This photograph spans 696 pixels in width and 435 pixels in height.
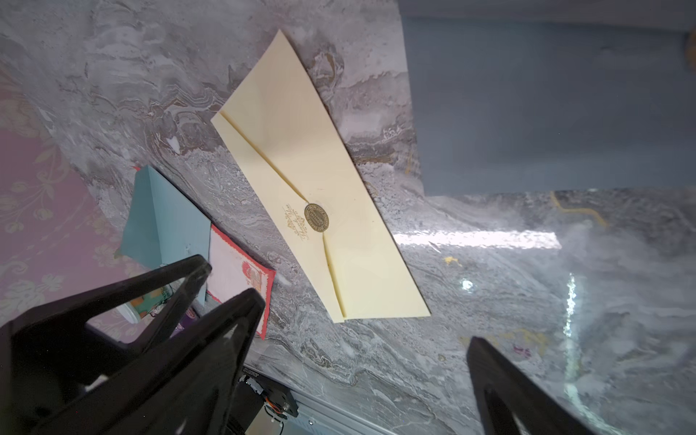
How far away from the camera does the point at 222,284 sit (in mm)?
369

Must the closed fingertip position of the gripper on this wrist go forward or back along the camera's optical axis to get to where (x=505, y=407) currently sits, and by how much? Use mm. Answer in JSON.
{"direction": "back", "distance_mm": 19}

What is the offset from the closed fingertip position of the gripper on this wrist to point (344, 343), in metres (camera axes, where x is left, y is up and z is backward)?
(0.005, -0.089, -0.186)

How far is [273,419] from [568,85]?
0.649 meters

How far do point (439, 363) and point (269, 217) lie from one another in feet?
0.673

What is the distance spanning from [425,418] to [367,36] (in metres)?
0.340

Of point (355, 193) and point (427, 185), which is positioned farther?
point (355, 193)

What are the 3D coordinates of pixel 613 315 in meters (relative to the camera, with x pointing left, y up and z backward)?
(-0.149, -0.054, -0.137)

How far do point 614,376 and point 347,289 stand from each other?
0.618 ft

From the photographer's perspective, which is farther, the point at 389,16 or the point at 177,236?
the point at 177,236

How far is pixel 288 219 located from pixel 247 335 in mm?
126

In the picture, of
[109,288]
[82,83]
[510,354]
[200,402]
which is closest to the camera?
[200,402]

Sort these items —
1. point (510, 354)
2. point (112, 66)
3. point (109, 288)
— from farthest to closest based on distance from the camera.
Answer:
point (112, 66), point (510, 354), point (109, 288)

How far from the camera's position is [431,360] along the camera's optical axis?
0.736 ft

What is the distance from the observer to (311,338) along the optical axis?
0.313 m

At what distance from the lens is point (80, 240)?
0.511m

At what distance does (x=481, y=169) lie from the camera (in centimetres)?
13.6

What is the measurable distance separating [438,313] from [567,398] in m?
0.100

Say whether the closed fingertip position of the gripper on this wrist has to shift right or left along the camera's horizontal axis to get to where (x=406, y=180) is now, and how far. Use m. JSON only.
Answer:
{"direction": "right", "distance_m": 0.038}

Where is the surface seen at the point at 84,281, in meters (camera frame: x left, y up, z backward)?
(0.557, -0.135, -0.514)

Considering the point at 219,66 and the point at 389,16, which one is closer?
the point at 389,16

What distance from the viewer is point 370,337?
0.253m

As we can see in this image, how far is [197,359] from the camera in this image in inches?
3.13

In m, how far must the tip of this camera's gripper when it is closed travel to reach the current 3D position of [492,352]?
0.050

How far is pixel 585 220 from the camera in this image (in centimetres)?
12.4

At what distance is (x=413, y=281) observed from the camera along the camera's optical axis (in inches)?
7.62

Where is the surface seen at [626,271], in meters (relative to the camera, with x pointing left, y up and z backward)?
(-0.143, -0.028, -0.125)
